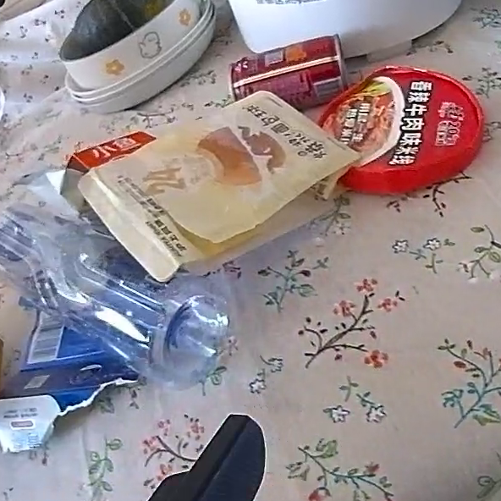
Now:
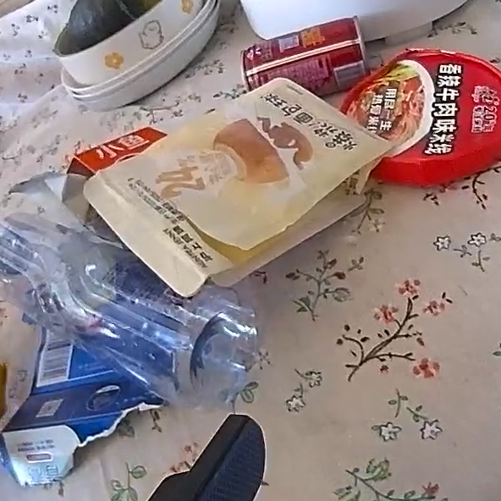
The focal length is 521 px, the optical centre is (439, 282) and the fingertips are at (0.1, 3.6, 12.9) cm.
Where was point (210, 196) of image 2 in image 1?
[189, 195]
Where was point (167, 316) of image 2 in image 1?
[147, 299]
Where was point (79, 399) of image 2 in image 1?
[65, 375]
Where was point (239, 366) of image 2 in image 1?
[210, 350]
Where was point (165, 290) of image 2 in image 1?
[145, 276]
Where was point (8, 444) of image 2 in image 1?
out of view
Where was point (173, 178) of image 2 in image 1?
[158, 178]
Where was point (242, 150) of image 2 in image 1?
[221, 155]
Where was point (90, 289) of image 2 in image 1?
[83, 275]
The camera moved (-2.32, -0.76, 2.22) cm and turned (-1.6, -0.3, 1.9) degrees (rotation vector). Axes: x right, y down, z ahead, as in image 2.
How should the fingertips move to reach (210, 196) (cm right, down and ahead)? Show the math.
Same point in image 1: (189, 195)
Lens distortion: too large to triangulate
Depth ≈ 22.6 cm
Right of the camera ≈ -10.8 cm
Down from the camera ≈ -4.0 cm
From the fingertips = (right, down, depth) − fingertips = (-10.8, -4.0, 22.6) − (0.1, 3.6, 12.9) = (-10.9, -7.6, 9.7) cm
Between the fingers? no
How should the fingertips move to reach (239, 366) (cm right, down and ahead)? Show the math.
Same point in image 1: (210, 350)
Lens distortion: too large to triangulate
Depth ≈ 23.6 cm
Right of the camera ≈ -9.7 cm
Down from the camera ≈ 4.0 cm
From the fingertips = (right, down, depth) − fingertips = (-9.7, 4.0, 23.6) − (0.1, 3.6, 12.9) = (-9.8, 0.4, 10.7) cm
Between the fingers? no
